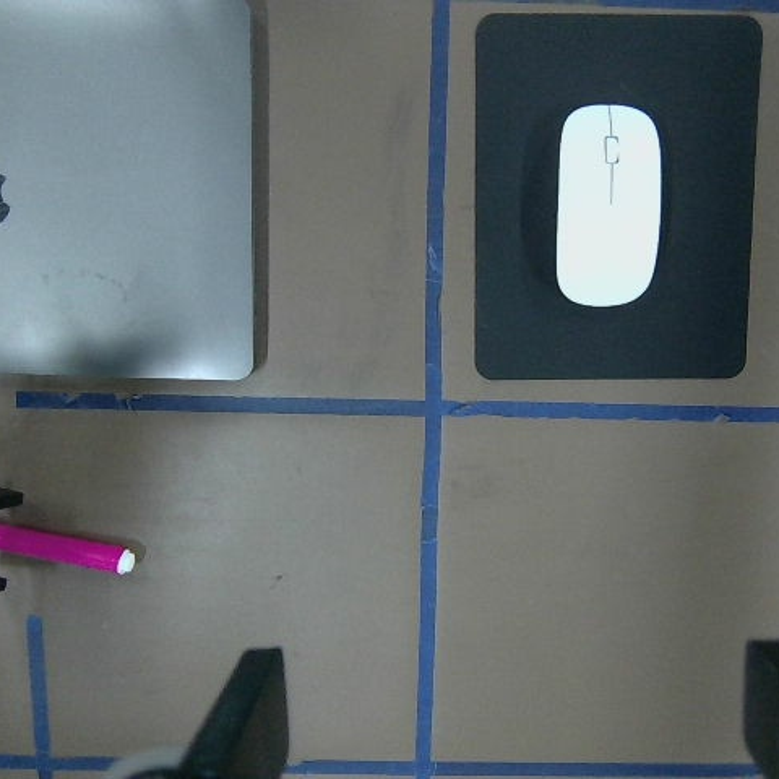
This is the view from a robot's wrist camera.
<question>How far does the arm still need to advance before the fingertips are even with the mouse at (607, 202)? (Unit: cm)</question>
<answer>Around 27.5 cm to go.</answer>
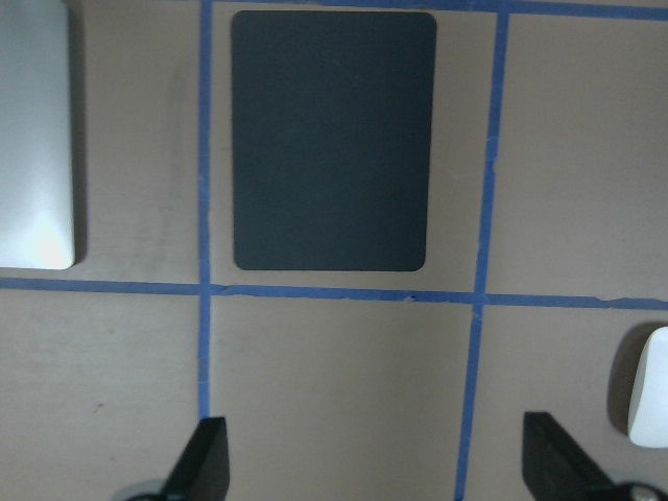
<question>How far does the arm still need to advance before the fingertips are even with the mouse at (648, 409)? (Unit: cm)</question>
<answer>Around 25.9 cm to go.</answer>
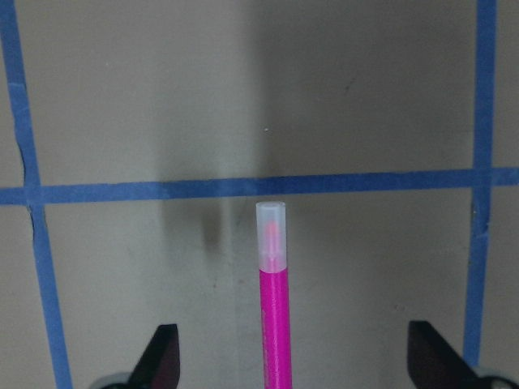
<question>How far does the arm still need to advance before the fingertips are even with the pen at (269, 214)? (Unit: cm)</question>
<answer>Around 4.1 cm to go.</answer>
